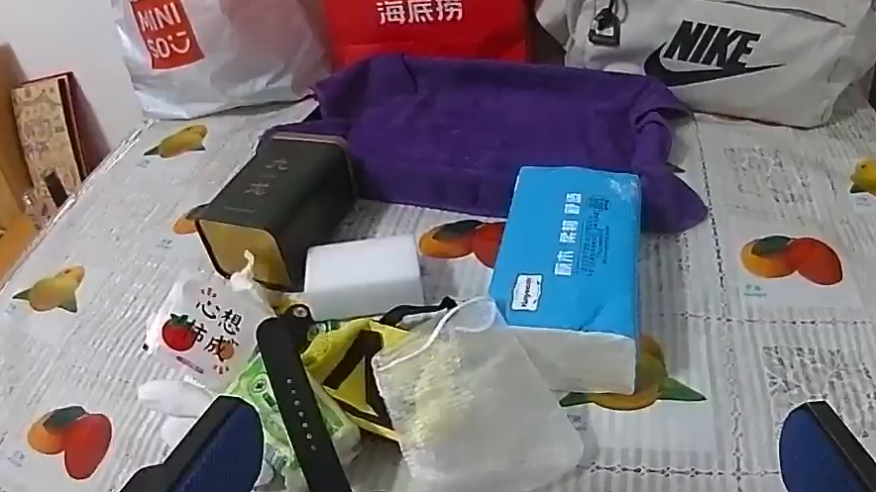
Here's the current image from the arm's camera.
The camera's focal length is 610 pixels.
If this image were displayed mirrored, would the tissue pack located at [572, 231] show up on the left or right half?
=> left
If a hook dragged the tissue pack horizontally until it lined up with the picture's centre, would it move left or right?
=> left
